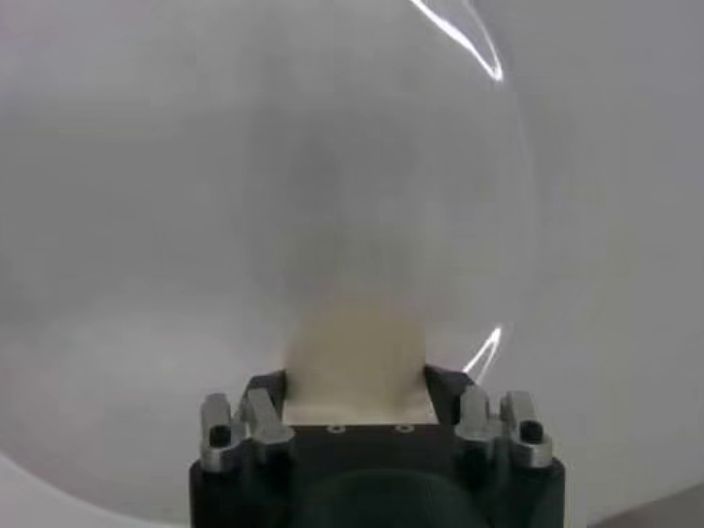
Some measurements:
1. Work out how far the spot at pixel (456, 233) is from the camera's viewpoint.
a: 18 centimetres
b: 7 centimetres
c: 29 centimetres
d: 12 centimetres
c
2. Q: distance between the spot at pixel (37, 194) and the spot at pixel (446, 162)?
a: 37 centimetres
b: 21 centimetres
b
3. How far is the spot at pixel (446, 162) from me, looking through this camera?
a: 28 centimetres
b: 51 centimetres
a
4. What distance is there between the spot at pixel (456, 233) and the spot at pixel (390, 257)?
a: 4 centimetres
b: 3 centimetres
a
5. Along the viewing direction, how far away is the spot at pixel (277, 165)?
a: 71 centimetres
b: 119 centimetres
c: 25 centimetres
d: 42 centimetres
c
6. depth check: the spot at pixel (390, 257) vs the spot at pixel (37, 194), which is farther
a: the spot at pixel (390, 257)
b: the spot at pixel (37, 194)
a
7. How far is the spot at pixel (605, 210) to the spot at pixel (429, 142)?
a: 15 centimetres
b: 34 centimetres
c: 22 centimetres
d: 10 centimetres
a
